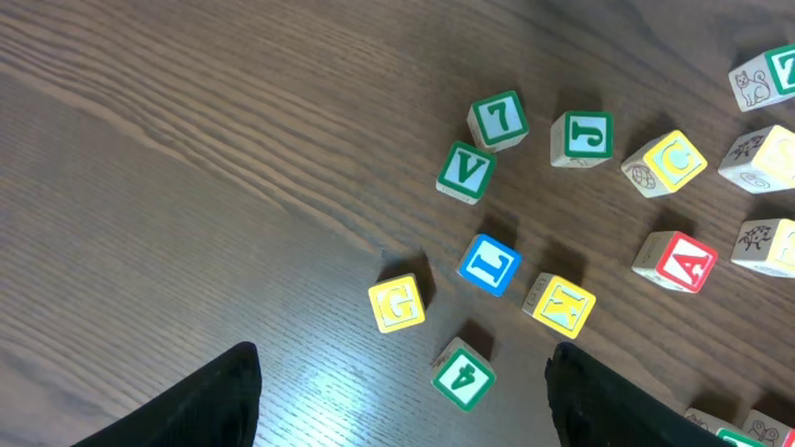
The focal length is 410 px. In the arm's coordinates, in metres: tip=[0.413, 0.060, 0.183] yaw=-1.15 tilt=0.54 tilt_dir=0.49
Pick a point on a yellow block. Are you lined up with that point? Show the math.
Yellow block: pixel (395, 299)
Going straight down, the gripper lands at: (407, 298)
Gap right in the picture ≈ -0.008 m
Gap up in the picture ≈ -0.001 m
Picture right, in the arm's axes = (cos(yaw), sin(yaw)) = (cos(-1.15), sin(-1.15)) = (0.408, -0.913)
Picture up, in the arm's axes = (-sin(yaw), cos(yaw)) = (0.913, 0.408)
Move = gap right · picture right + gap up · picture up = -0.008 · (0.408, -0.913) + (-0.001) · (0.913, 0.408) = (-0.004, 0.007) m
Goal = tip + move = (0.413, 0.060) + (-0.004, 0.007) = (0.409, 0.067) m
Distance to move = √((-0.004)² + 0.007²) = 0.008 m
Lined up (within 0.02 m)? 0.008 < 0.02, so yes
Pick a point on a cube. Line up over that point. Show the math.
Cube: pixel (666, 163)
Going straight down, the gripper lands at: (407, 298)
Gap right in the picture ≈ 0.161 m
Gap up in the picture ≈ 0.087 m
Picture right, in the arm's axes = (cos(yaw), sin(yaw)) = (cos(-1.15), sin(-1.15)) = (0.408, -0.913)
Picture up, in the arm's axes = (-sin(yaw), cos(yaw)) = (0.913, 0.408)
Move = gap right · picture right + gap up · picture up = 0.161 · (0.408, -0.913) + 0.087 · (0.913, 0.408) = (0.145, -0.111) m
Goal = tip + move = (0.413, 0.060) + (0.145, -0.111) = (0.558, -0.051) m
Distance to move = √(0.145² + (-0.111)²) = 0.183 m
Lined up before the move (within 0.02 m)? 0.183 ≥ 0.02, so no
